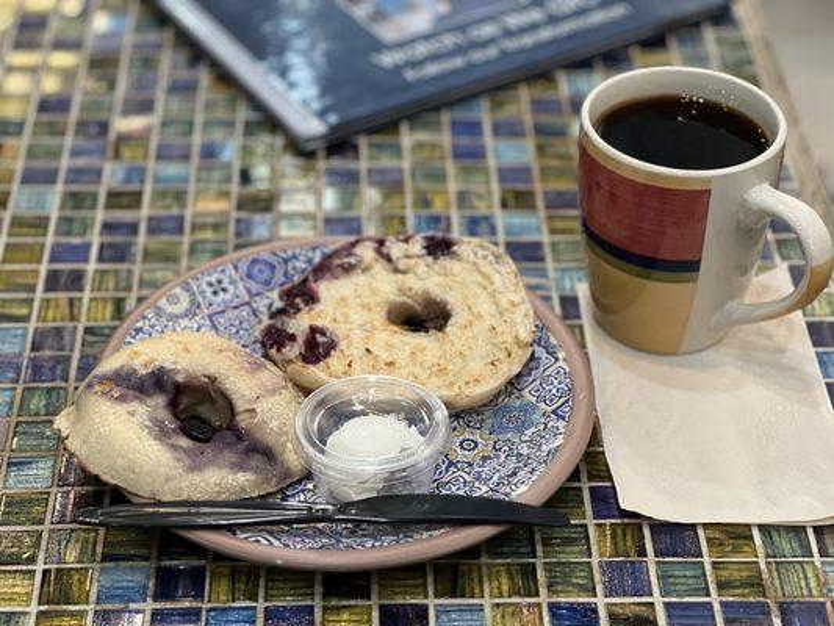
[request] How far off is the blueberry bagel seen at x=406, y=316 from whoever took this picture? In mm, please.
[reply] That's 788 millimetres.
[request] Give me the range from the camera to pixel x=589, y=129. In mm, please.
[reply] 772 millimetres or so.
[request] Work out how far the ceramic plate seen at x=471, y=460 is from the camera's viewpoint. In mm, please.
[reply] Estimated at 731 millimetres.
[request] Which one is more distant from the lens: the butter knife or pixel x=672, y=24?
[reply] Pixel x=672, y=24 is deeper.
